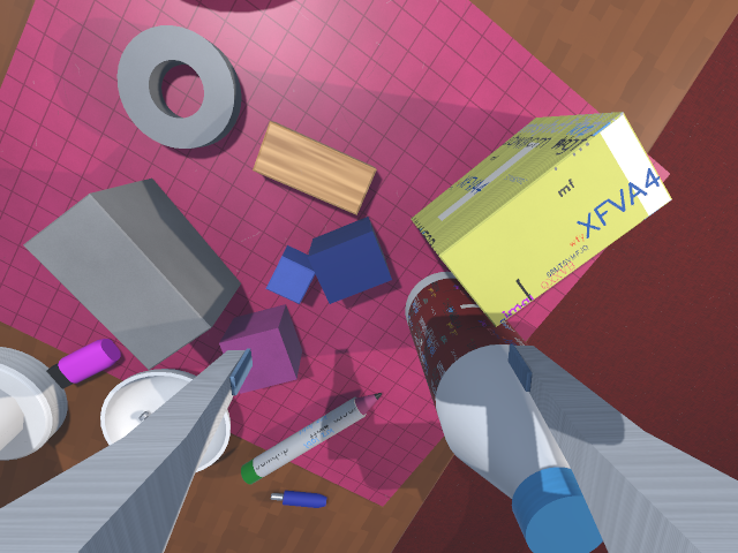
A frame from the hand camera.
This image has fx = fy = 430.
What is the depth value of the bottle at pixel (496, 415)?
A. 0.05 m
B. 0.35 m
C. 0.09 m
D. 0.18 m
D
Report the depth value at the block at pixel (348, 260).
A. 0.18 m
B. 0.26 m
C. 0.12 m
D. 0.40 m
B
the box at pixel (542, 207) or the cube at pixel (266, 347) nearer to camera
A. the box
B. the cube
A
